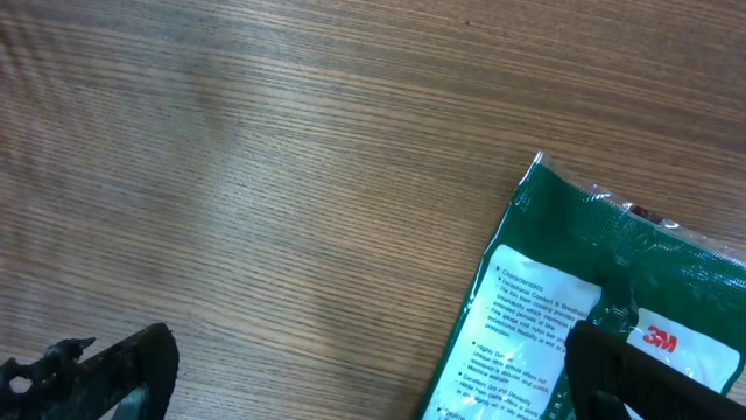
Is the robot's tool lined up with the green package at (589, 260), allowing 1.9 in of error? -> no
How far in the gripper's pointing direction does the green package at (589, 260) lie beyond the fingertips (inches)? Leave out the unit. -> 3
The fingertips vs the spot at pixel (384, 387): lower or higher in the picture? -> higher
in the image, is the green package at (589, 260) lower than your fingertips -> no
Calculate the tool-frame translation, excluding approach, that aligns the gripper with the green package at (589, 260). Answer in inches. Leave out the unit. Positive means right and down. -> 4, 1
